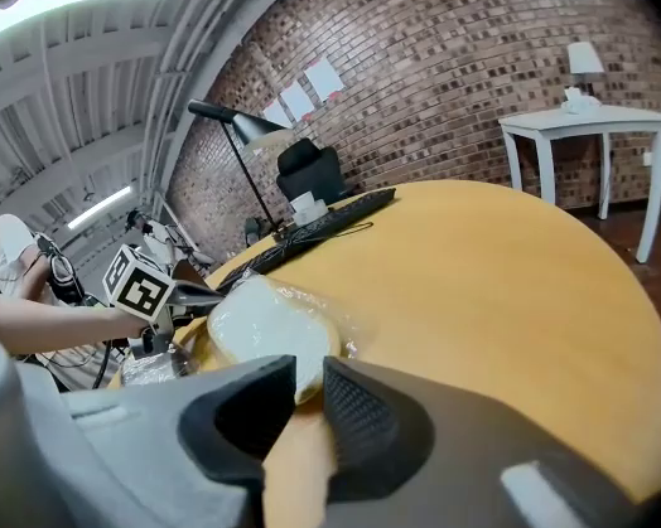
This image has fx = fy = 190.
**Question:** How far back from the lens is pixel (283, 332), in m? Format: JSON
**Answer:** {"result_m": 0.161}

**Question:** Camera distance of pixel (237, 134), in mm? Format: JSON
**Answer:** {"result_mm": 436}

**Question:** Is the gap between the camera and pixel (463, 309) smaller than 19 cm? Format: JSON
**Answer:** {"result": true}

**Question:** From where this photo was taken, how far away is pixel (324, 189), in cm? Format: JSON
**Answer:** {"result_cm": 132.9}

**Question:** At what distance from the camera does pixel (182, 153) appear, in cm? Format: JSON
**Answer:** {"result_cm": 225.0}

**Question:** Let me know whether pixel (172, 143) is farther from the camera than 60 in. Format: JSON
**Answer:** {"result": true}

